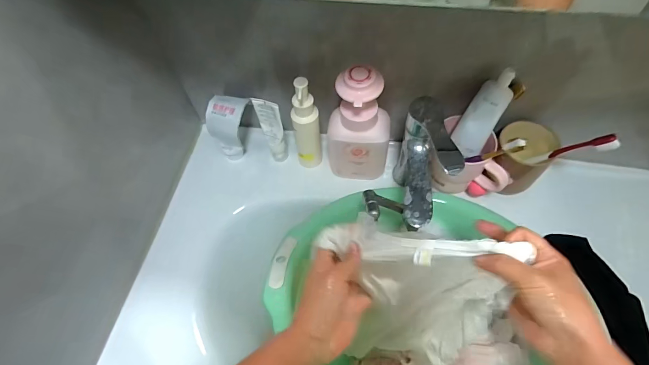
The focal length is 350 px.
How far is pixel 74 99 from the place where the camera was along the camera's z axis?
384mm

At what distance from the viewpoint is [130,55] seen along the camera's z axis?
0.455m

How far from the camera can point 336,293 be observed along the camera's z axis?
32.3cm

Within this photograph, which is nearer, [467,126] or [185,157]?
[467,126]

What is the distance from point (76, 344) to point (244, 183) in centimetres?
31.1

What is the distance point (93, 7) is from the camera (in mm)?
381

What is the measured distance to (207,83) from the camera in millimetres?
602

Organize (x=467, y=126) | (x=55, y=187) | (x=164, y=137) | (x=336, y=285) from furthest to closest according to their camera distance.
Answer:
(x=164, y=137), (x=467, y=126), (x=55, y=187), (x=336, y=285)

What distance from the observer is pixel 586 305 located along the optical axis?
27.9cm

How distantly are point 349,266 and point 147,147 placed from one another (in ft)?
1.189

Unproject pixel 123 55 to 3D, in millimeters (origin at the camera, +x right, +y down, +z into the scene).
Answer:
(-258, -163, 444)

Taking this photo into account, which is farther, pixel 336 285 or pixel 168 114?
pixel 168 114

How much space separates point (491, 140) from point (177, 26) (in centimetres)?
47.0

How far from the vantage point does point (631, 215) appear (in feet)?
1.745

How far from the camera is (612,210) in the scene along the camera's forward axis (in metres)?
0.550

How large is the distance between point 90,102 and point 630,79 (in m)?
0.798

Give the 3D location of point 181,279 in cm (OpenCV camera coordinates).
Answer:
(-21.9, 14.8, 52.9)

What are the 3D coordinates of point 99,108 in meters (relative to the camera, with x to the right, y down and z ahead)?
(-0.271, -0.089, 0.416)

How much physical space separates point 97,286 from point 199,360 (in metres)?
0.172

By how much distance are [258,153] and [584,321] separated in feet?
1.654

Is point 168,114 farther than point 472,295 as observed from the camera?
Yes

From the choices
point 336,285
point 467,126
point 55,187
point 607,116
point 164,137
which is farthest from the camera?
point 607,116

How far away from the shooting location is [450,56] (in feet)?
1.758
